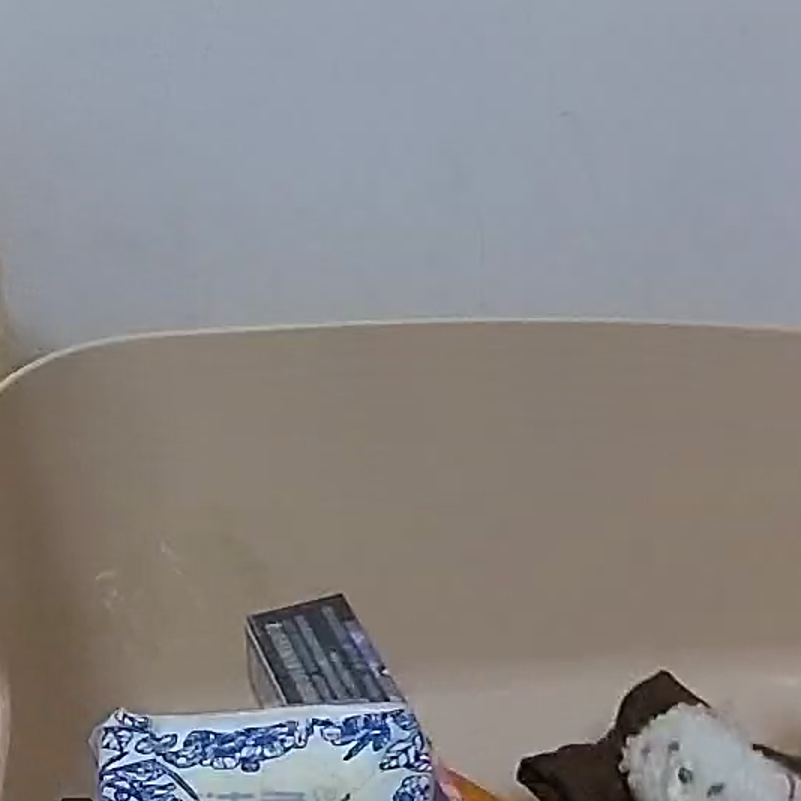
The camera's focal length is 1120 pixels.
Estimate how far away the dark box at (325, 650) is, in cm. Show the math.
Actual size ~ 2.9 cm
Opposite edges: (246, 649), (376, 651)
Size in pixels = sqrt((376 - 246)**2 + (651 - 649)**2) = 130 px
Depth = focal length * actual size / size in pixels = 1120 * 2.9 / 130 = 25.0 cm
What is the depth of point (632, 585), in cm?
30.8
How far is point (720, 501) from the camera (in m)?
0.295
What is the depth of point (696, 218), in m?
0.381
